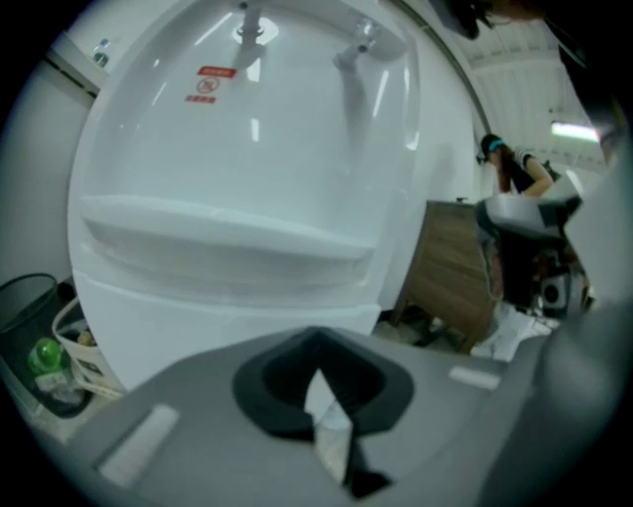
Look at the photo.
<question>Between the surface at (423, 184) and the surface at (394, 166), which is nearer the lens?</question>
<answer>the surface at (394, 166)</answer>
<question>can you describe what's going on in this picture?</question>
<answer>a gripper is pointed at a big, glossy white basin with metal fittings and a red sticker on it. there's a bin and a white basket off to the left, and a person in dark clothes is in the background on the right near a wood-look panel.</answer>
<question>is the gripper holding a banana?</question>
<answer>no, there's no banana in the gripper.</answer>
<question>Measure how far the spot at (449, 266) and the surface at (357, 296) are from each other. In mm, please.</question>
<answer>743 mm</answer>
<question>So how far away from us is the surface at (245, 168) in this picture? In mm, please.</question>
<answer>98 mm</answer>
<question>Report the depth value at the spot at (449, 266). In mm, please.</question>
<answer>578 mm</answer>
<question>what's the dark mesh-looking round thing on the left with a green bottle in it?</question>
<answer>it looks like a waste bin.</answer>
